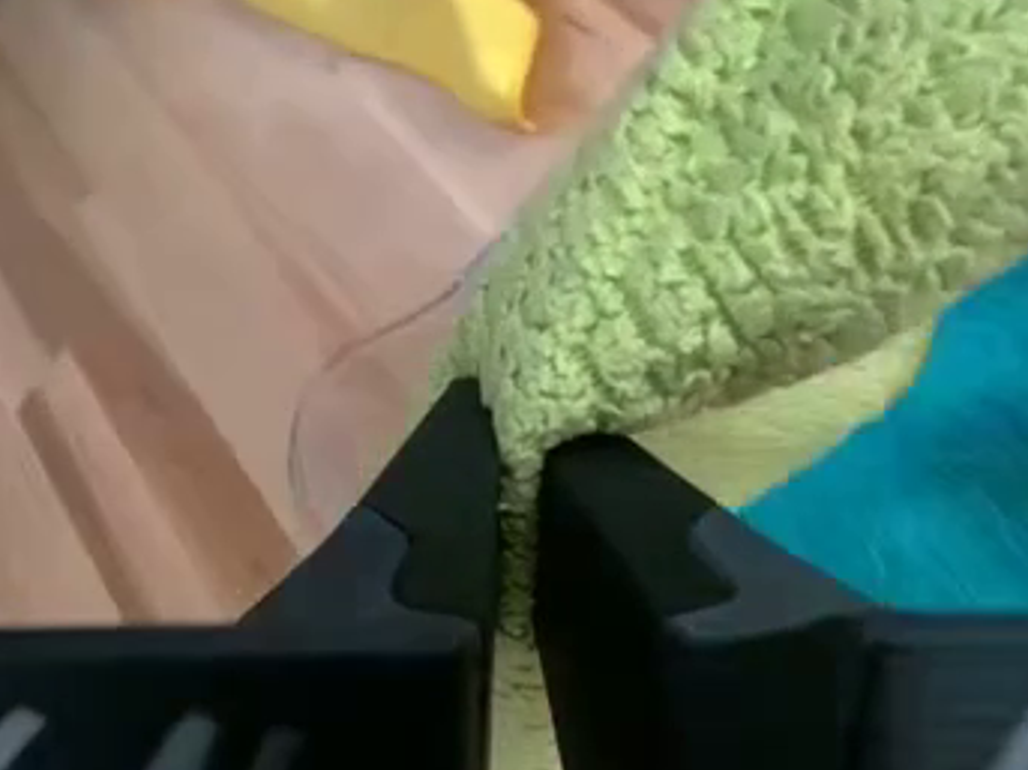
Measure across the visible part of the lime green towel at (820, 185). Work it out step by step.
Real span: about 3.7 cm
Endpoints: (680, 23), (933, 316)
Apparent span = sqrt((933 - 680)^2 + (316 - 23)^2) = 387 px
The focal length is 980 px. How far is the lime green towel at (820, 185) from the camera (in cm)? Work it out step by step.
Distance from the camera = focal length * real span / apparent span = 980 * 3.7 / 387 = 9.4 cm
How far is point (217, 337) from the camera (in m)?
0.399
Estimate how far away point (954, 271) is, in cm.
9.0
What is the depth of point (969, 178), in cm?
8.5
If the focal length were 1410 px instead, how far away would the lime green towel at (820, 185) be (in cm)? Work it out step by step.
Distance from the camera = focal length * real span / apparent span = 1410 * 3.7 / 387 = 13.5 cm
